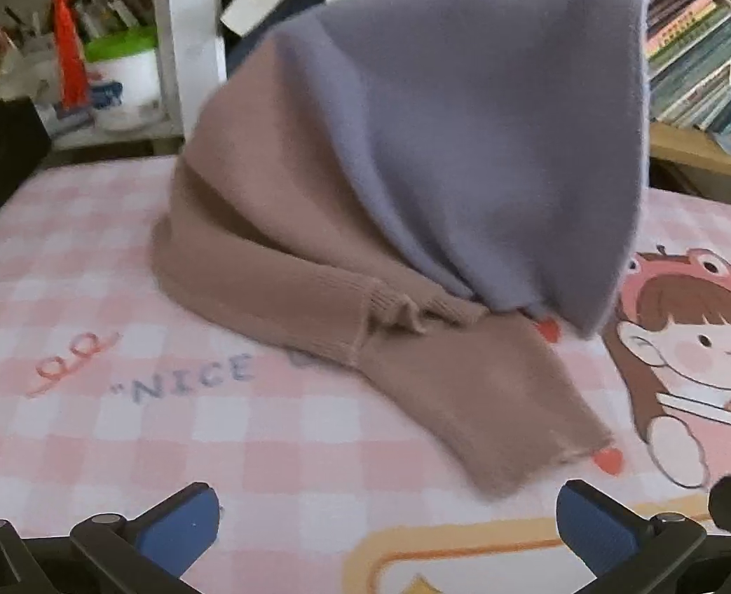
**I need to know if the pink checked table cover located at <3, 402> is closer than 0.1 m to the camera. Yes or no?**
no

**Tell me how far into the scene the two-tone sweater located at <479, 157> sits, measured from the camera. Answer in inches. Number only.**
10.1

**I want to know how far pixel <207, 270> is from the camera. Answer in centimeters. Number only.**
27.8

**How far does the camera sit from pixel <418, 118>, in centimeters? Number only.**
25.7

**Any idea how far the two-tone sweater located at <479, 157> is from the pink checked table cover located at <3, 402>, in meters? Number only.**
0.283

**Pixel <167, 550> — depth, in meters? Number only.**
0.100

